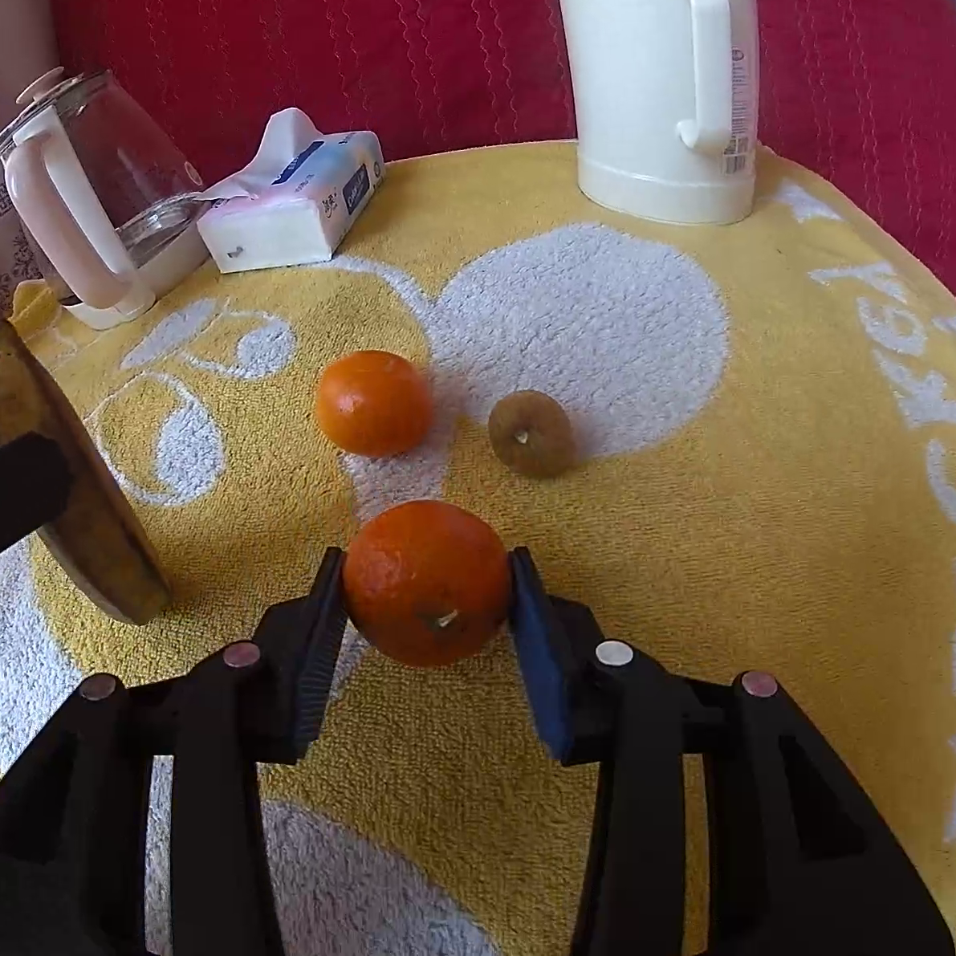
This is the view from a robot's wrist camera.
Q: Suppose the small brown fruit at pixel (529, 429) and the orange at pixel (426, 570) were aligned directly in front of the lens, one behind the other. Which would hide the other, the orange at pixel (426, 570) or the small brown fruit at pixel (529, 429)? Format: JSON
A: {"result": "the orange"}
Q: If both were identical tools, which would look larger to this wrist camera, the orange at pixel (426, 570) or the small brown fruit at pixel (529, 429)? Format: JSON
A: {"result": "the orange"}
